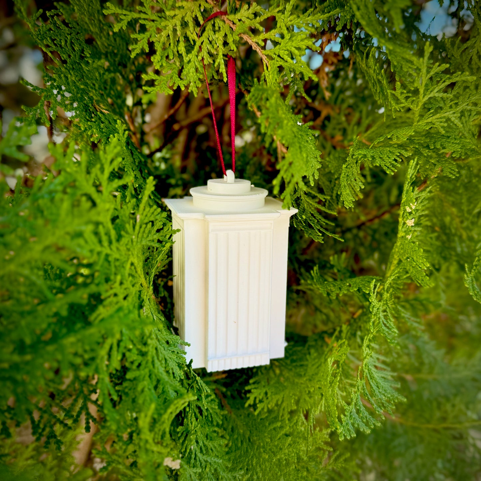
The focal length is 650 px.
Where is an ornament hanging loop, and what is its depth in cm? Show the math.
Location: (232, 99)
Edges: (216, 11), (227, 180)
Apparent size = √((227 - 216)² + (180 - 11)²) = 169 px
Physical size ≈ 7.7 cm
Depth = focal length · physical size / apparent size = 650 · 7.7 / 169 = 29.6 cm
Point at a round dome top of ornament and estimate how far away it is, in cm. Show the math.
Location: (228, 195)
Edges: (191, 194), (266, 195)
Apparent size = √((266 - 191)² + (195 - 194)²) = 75 px
Physical size ≈ 3.4 cm
Depth = focal length · physical size / apparent size = 650 · 3.4 / 75 = 29.5 cm
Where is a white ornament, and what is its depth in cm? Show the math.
Location: (230, 273)
Edges: (227, 170), (233, 368)
Apparent size = √((233 - 227)² + (368 - 170)²) = 198 px
Physical size ≈ 8.9 cm
Depth = focal length · physical size / apparent size = 650 · 8.9 / 198 = 29.2 cm
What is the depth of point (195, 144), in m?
0.387
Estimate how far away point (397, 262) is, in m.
0.302
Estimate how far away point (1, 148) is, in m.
0.229
